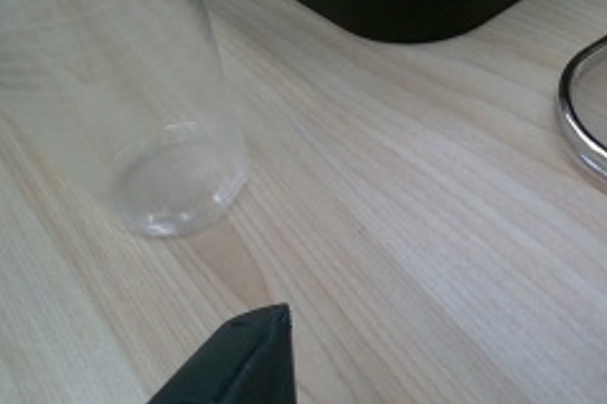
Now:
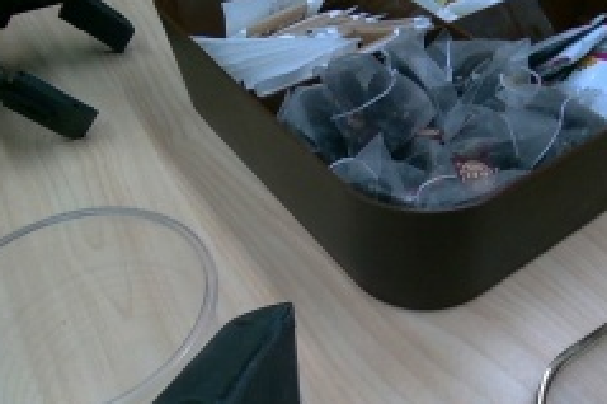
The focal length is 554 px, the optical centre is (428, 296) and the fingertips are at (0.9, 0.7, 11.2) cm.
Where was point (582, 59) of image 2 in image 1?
out of view
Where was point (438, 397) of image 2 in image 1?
[452, 113]
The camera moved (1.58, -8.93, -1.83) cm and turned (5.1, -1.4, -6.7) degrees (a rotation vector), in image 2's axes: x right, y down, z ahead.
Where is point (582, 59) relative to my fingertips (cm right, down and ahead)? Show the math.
Match in image 1: out of view, so can't triangulate
Depth by eye ≈ 31.0 cm
Right of the camera ≈ 8.7 cm
Down from the camera ≈ -13.4 cm
From the fingertips = (right, down, depth) − fingertips = (8.7, -13.4, 31.0) − (0.9, 0.7, 11.2) = (7.8, -14.1, 19.8) cm
Between the fingers? no
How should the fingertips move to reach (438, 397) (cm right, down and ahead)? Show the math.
Match in image 1: (452, 113)
Lens distortion: small
Without the rotation = (452, 113) rotated by (-5.1, 1.4, 6.7) degrees = (483, 171)
Parallax in y = 171 − 397 = -226 px
Pixels from centre = 171 − 296 = -125 px
Depth = (focal length × move down − pixels from centre × move ahead) ÷ parallax = (554 × (-8.93) − (-125) × (-1.83)) ÷ (-226) = (-4947.22 − 228.75) ÷ (-226) = -5175.97 ÷ (-226) = 22.9 cm
Right of the camera = (x − centre x) × depth ÷ focal length = (438 − 428) × 22.9 ÷ 554 = 0.4 cm
Down from the camera = (y − centre y) × depth ÷ focal length = (397 − 296) × 22.9 ÷ 554 = 4.2 cm
From the fingertips = (right, down, depth) − fingertips = (0.4, 4.2, 22.9) − (0.9, 0.7, 11.2) = (-0.5, 3.5, 11.7) cm
Between the fingers? no
